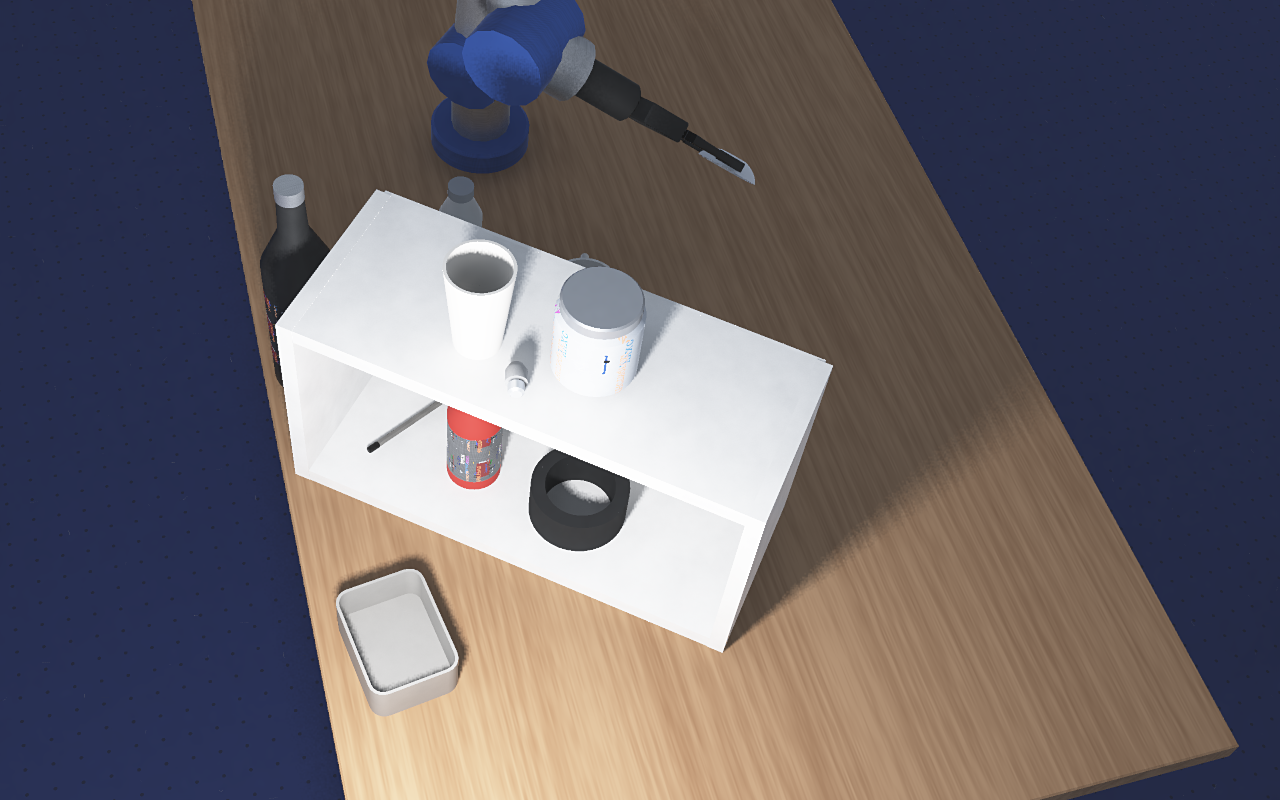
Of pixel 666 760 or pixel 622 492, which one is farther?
pixel 622 492

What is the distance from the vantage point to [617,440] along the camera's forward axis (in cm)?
140.5

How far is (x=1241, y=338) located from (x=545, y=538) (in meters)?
2.00

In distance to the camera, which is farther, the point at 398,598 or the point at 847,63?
the point at 847,63

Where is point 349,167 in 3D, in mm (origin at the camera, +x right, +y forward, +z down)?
(-371, 1926, -297)

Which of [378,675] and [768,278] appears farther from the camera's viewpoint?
[768,278]

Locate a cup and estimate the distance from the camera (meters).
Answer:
(479, 310), 1.371 meters

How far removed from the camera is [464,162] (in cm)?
192.6

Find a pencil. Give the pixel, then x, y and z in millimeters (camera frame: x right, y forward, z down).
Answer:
(403,427), at (-262, 1670, 30)

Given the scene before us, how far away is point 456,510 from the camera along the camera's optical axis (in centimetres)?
162.3

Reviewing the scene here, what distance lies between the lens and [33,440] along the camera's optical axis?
2629 mm

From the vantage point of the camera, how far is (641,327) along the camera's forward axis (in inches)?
54.36

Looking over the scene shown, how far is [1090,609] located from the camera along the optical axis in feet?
5.43

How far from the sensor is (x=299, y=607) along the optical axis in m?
2.50

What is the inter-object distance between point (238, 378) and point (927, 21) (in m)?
1.85

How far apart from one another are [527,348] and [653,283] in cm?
43.8

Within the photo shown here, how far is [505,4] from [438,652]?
687mm

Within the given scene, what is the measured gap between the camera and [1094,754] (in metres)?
1.55

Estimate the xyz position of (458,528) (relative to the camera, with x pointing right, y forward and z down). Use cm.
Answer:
(-19.4, 161.0, 13.7)
